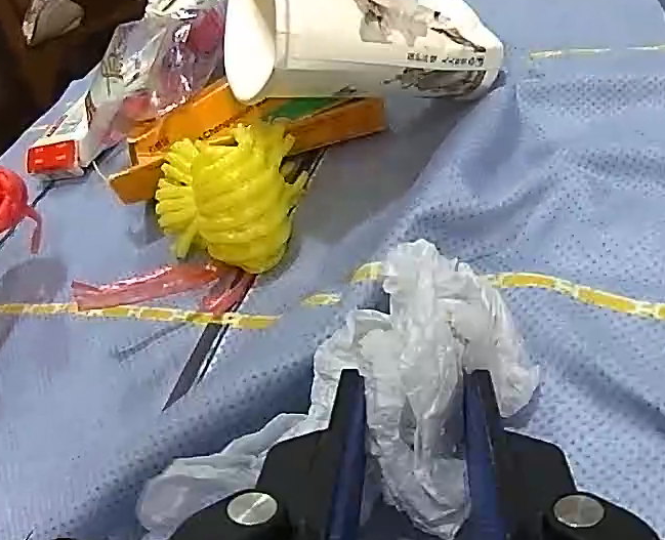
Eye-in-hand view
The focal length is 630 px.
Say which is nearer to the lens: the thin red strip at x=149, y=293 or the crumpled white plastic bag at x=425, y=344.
Closer: the crumpled white plastic bag
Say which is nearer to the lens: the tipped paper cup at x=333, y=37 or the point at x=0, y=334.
Closer: the tipped paper cup at x=333, y=37
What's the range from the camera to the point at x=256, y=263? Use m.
Estimated at 0.192 m.
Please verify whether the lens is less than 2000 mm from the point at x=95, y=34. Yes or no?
yes
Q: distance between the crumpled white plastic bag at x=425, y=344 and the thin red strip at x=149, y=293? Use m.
My estimate is 0.119 m.
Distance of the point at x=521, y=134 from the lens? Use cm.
Close to 19.9 cm.
